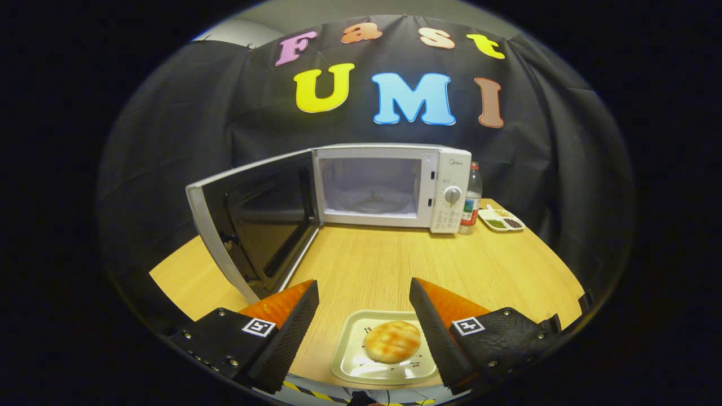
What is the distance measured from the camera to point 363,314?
0.750 feet

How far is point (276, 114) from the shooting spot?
740 millimetres

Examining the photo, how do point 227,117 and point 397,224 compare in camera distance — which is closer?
point 397,224

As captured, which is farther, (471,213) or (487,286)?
(471,213)

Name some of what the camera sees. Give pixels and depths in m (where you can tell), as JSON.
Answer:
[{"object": "round golden bun", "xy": [392, 340]}, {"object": "white microwave", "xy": [395, 186]}, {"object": "white divided dish", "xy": [501, 218], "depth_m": 0.478}, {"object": "small pale square plate", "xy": [352, 361]}, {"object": "glass turntable", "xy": [369, 202]}, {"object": "red cap", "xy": [475, 166], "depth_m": 0.384}]

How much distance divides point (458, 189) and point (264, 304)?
417 millimetres

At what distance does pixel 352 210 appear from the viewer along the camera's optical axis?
49.6 centimetres

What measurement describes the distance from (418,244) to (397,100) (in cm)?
65.8

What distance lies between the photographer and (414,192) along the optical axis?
17.55 inches

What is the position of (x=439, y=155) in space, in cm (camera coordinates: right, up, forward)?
(15.6, 13.3, 35.5)

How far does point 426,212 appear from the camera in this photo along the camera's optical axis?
0.43 m

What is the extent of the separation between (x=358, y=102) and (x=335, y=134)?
7.71 inches

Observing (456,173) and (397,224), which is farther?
(397,224)

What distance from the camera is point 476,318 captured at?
64mm

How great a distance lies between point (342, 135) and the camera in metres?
0.75

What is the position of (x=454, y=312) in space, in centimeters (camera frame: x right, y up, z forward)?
(5.1, -6.7, 8.1)

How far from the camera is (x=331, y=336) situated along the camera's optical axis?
0.647 ft

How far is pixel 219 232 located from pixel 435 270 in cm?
35.4
